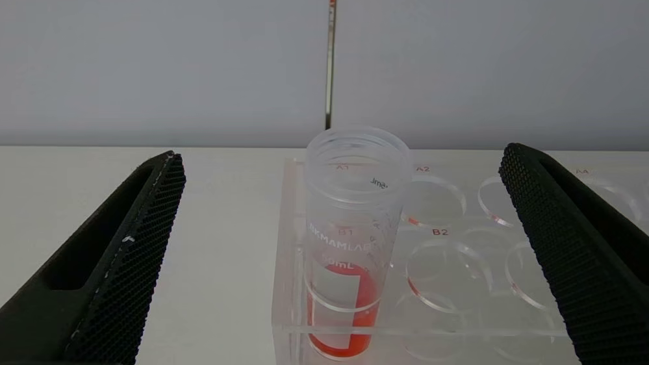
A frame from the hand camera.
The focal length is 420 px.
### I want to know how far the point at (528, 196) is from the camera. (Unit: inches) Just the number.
4.4

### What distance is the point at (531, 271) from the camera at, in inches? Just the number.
9.2

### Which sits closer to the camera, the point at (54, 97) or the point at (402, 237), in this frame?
point at (402, 237)

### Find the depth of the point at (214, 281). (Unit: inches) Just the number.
8.9

